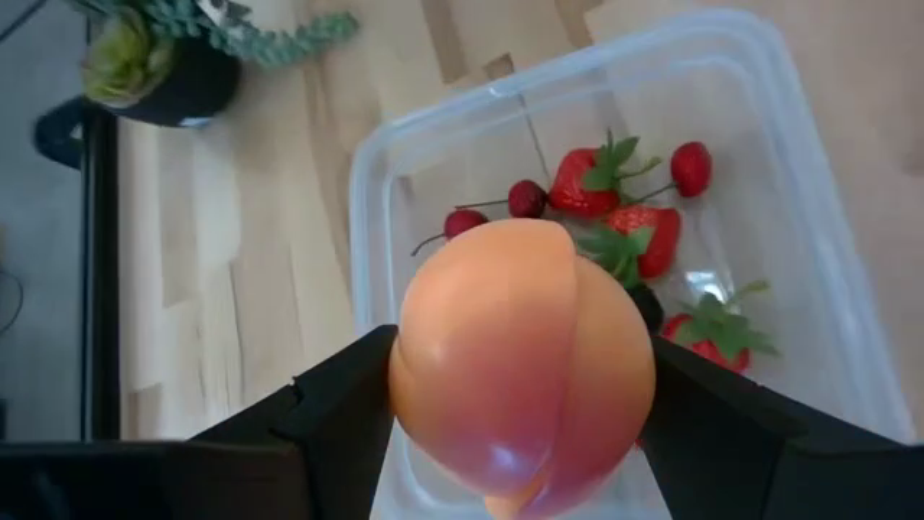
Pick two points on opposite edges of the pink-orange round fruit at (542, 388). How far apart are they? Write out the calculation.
Actual span ≈ 5.1 cm
Opposite edges: (421, 267), (617, 463)
Span in pixels = √((617 − 421)² + (463 − 267)²) = 277 px
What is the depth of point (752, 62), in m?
0.22
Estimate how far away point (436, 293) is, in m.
0.09
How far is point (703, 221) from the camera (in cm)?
21.6
